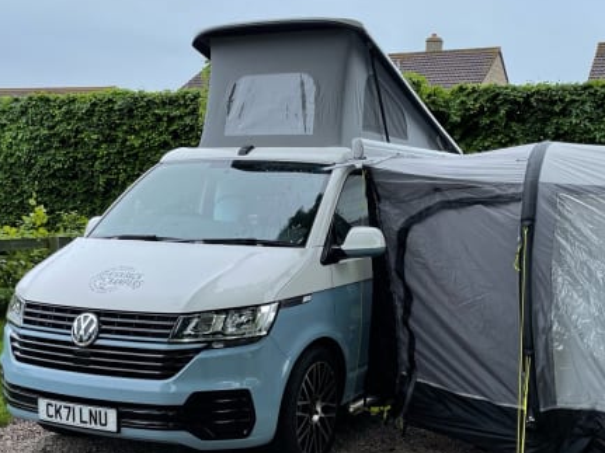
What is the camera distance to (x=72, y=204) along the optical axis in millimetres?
13976

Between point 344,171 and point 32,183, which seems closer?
point 344,171

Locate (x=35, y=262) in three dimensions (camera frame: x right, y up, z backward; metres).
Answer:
(-2.49, -0.35, -7.10)

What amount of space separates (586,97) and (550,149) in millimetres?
6356

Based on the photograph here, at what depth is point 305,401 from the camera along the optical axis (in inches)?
169

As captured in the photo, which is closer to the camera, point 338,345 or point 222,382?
point 222,382

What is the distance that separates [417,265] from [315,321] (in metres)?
0.92

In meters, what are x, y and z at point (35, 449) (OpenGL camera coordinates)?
(-1.74, -1.46, -4.92)

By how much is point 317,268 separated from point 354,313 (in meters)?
0.56

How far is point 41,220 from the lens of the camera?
26.0 ft

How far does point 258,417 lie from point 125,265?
1169 millimetres

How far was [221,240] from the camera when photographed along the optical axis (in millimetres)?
4586

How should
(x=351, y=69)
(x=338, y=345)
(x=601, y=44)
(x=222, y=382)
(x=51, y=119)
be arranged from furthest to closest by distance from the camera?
(x=601, y=44), (x=51, y=119), (x=351, y=69), (x=338, y=345), (x=222, y=382)

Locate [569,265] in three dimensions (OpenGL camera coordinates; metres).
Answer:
(1.59, -0.23, -4.23)

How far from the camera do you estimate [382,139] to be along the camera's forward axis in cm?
599

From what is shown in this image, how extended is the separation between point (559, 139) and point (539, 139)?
337mm

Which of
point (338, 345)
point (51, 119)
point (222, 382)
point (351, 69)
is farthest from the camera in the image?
point (51, 119)

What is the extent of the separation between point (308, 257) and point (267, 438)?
1.07 meters

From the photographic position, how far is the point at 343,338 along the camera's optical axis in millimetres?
4654

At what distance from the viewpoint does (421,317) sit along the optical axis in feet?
15.8

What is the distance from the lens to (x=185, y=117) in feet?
41.5

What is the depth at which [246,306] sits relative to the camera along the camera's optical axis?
397cm

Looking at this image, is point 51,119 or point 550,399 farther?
point 51,119
